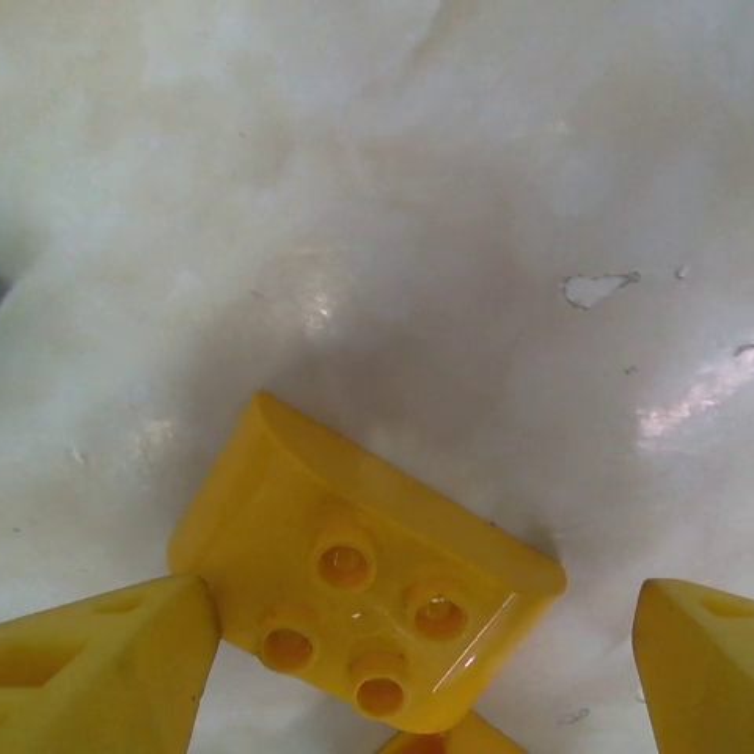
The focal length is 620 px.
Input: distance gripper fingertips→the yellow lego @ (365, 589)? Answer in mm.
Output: That's about 9 mm.
